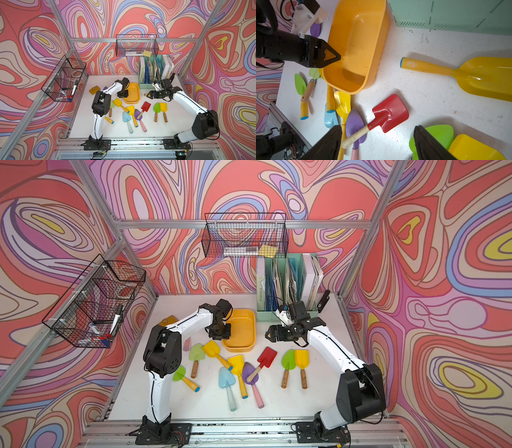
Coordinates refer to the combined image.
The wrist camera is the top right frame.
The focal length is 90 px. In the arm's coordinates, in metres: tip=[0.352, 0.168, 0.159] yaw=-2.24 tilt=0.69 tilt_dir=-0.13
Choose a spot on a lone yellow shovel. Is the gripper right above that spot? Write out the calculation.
Lone yellow shovel: pixel (480, 78)
Going straight down, the gripper lands at: (402, 108)
Gap right in the image ~ 0.149 m
Gap up in the image ~ 0.063 m
Image right, in the arm's axes = (cos(yaw), sin(yaw)) = (cos(-2.24), sin(-2.24)) = (-0.620, -0.784)
Image up, in the arm's axes = (-sin(yaw), cos(yaw)) = (0.784, -0.620)
Move = gap right * image right + gap up * image up = 0.149 * (-0.620, -0.784) + 0.063 * (0.784, -0.620) = (-0.043, -0.156) m
New position = tip + move = (0.352, 0.168) + (-0.043, -0.156) = (0.309, 0.012) m
Distance to move = sqrt((-0.043)**2 + (-0.156)**2) = 0.162 m
Lined up (within 0.02 m)? 0.162 >= 0.02, so no
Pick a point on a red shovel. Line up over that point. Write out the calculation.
Red shovel: pixel (390, 112)
Going straight down, the gripper lands at: (402, 108)
Gap right in the image ~ -0.031 m
Gap up in the image ~ -0.012 m
Image right, in the arm's axes = (cos(yaw), sin(yaw)) = (cos(-2.24), sin(-2.24)) = (-0.620, -0.784)
Image up, in the arm's axes = (-sin(yaw), cos(yaw)) = (0.784, -0.620)
Move = gap right * image right + gap up * image up = -0.031 * (-0.620, -0.784) + (-0.012) * (0.784, -0.620) = (0.010, 0.032) m
New position = tip + move = (0.352, 0.168) + (0.010, 0.032) = (0.362, 0.200) m
Distance to move = sqrt(0.010**2 + 0.032**2) = 0.034 m
Lined up to begin with (within 0.02 m)? 0.034 >= 0.02, so no
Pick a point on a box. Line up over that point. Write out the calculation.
Box: pixel (380, 48)
Going straight down, the gripper lands at: (402, 108)
Gap right in the image ~ -0.050 m
Gap up in the image ~ 0.144 m
Image right, in the arm's axes = (cos(yaw), sin(yaw)) = (cos(-2.24), sin(-2.24)) = (-0.620, -0.784)
Image up, in the arm's axes = (-sin(yaw), cos(yaw)) = (0.784, -0.620)
Move = gap right * image right + gap up * image up = -0.050 * (-0.620, -0.784) + 0.144 * (0.784, -0.620) = (0.144, -0.050) m
New position = tip + move = (0.352, 0.168) + (0.144, -0.050) = (0.496, 0.118) m
Distance to move = sqrt(0.144**2 + (-0.050)**2) = 0.152 m
Lined up to begin with (within 0.02 m)? 0.152 >= 0.02, so no
